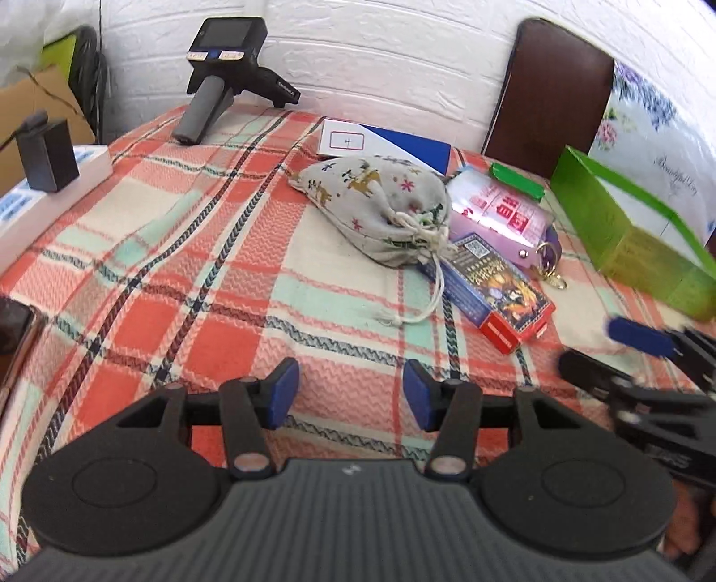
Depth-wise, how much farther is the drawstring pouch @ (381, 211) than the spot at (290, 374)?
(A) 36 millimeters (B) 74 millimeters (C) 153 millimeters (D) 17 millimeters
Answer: (B)
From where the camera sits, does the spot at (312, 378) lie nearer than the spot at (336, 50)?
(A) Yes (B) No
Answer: (A)
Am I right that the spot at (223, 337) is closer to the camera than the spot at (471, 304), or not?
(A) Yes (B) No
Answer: (A)
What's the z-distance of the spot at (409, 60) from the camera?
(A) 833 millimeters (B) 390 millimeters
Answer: (B)
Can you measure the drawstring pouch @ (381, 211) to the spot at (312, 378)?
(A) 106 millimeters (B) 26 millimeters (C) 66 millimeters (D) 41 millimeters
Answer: (A)
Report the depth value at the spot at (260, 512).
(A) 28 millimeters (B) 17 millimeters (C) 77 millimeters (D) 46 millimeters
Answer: (D)
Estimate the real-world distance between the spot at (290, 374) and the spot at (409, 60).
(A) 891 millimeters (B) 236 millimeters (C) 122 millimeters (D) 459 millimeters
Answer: (D)
